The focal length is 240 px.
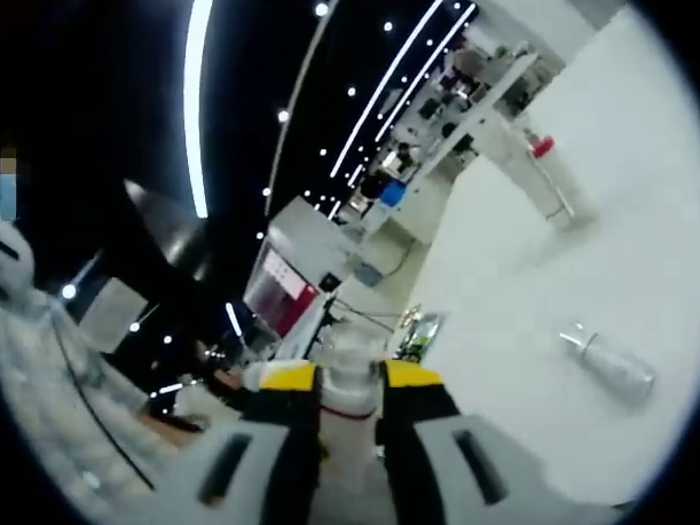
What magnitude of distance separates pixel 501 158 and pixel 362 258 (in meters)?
3.755

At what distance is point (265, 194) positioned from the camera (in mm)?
4065

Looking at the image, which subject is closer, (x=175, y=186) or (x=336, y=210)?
(x=175, y=186)

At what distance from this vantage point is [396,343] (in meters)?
0.531

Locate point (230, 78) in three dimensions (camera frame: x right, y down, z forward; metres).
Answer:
(-1.286, -1.964, 1.765)

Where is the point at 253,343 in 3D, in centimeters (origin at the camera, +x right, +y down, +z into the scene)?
(-200.7, 169.5, 453.3)

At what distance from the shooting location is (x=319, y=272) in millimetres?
4594

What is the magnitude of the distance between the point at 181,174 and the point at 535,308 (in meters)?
3.039

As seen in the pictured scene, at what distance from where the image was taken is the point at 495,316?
0.972ft

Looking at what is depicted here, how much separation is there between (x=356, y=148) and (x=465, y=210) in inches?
201.51

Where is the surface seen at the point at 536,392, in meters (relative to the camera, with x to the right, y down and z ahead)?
(0.183, 0.130, 0.156)

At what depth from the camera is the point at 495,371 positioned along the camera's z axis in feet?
0.750

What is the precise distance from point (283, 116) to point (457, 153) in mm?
2642

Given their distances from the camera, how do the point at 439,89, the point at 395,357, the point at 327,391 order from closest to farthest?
1. the point at 327,391
2. the point at 395,357
3. the point at 439,89

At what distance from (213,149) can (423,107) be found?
4.272 meters

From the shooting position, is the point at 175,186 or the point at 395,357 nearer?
the point at 395,357

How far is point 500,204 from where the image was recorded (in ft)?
1.600

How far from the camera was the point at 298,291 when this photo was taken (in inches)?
26.89

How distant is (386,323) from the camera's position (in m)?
2.189

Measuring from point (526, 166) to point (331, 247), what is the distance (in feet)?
14.925

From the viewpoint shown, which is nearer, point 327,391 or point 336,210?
point 327,391

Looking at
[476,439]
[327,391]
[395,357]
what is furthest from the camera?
[395,357]

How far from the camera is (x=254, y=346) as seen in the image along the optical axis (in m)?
4.505
